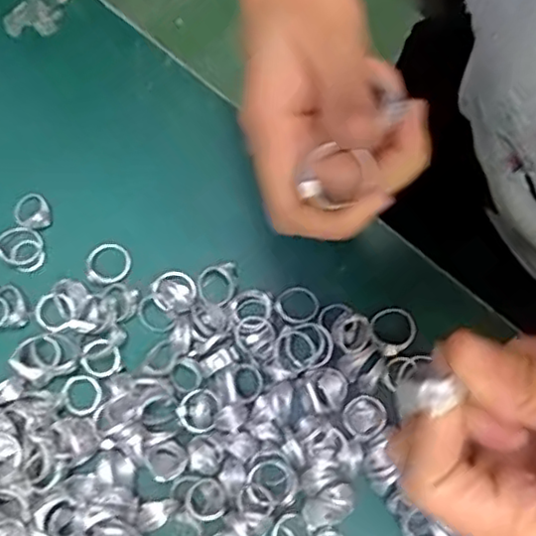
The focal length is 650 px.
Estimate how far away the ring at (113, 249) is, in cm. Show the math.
Opposite edges: (85, 262), (132, 262)
Real span ≈ 2.7 cm
Apparent span = 132 - 85 = 47 px
Distance = focal length · real span / apparent span = 650 · 2.7 / 47 = 37.3 cm
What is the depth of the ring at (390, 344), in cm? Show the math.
Opposite edges: (385, 308), (403, 352)
Real span ≈ 2.7 cm
Apparent span = √((403 - 385)² + (352 - 308)²) = 48 px
Distance = focal length · real span / apparent span = 650 · 2.7 / 48 = 36.6 cm
